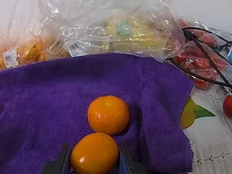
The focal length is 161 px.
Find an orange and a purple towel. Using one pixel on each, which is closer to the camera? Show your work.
Orange: at (108, 114), depth ≈ 14.6 cm
Purple towel: at (52, 87), depth ≈ 23.6 cm
Comparison: 14.6 < 23.6
Closer: orange
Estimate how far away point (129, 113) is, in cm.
15.2
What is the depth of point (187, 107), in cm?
16.7
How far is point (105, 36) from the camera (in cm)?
20.7
